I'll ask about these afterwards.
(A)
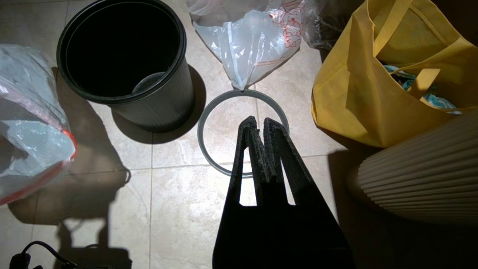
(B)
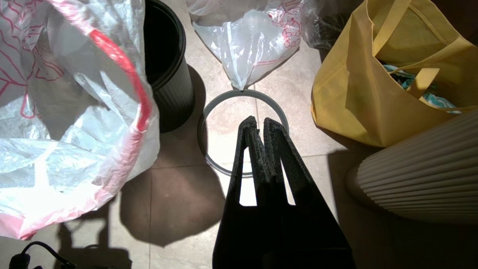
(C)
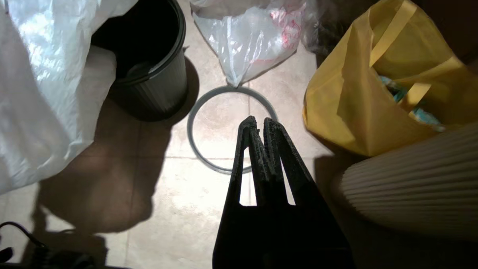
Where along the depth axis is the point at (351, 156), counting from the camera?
27.9 inches
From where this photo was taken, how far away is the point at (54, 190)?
25.3 inches
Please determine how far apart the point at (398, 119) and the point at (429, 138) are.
2.1 inches
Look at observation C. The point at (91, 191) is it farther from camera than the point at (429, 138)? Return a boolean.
True
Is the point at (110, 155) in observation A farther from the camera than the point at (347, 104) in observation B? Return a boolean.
True
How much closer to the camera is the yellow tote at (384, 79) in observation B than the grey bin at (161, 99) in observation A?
6.8 inches
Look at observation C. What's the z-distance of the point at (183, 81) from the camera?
26.0 inches
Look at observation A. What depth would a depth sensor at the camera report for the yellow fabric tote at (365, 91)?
20.2 inches
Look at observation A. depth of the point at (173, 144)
27.9 inches
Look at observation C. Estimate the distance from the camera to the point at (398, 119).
16.5 inches
